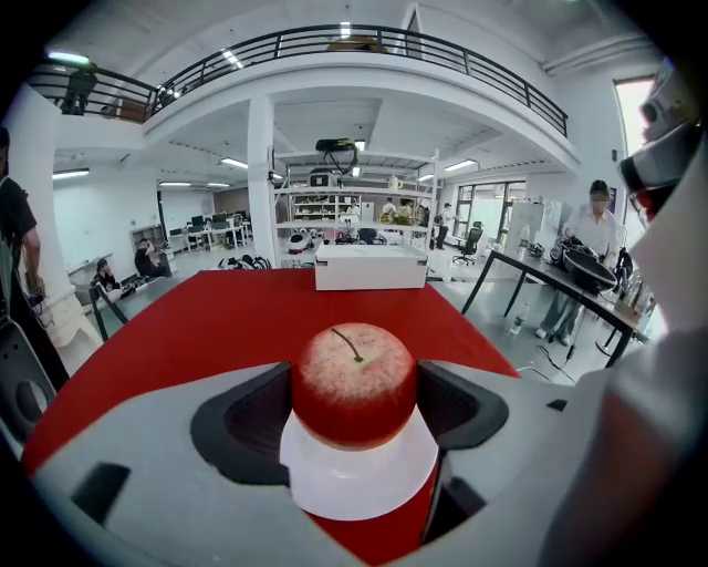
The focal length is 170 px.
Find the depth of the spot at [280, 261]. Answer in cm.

210.8 cm.

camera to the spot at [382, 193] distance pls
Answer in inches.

69.4 in.

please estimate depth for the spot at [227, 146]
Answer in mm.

2690 mm.

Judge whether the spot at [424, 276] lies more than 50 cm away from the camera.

No.

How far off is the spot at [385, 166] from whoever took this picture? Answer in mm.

2270 mm.

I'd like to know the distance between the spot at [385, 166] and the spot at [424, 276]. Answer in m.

2.625 m.

